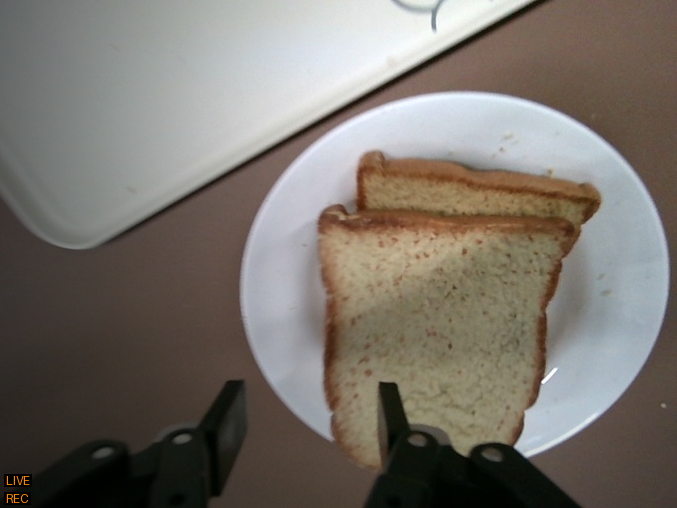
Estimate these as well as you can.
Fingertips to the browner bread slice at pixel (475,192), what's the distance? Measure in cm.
12.0 centimeters
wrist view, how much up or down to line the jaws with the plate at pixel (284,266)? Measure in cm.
up 4.6 centimeters
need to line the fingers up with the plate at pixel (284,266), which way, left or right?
left
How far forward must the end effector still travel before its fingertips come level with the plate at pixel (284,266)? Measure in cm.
7.2 centimeters
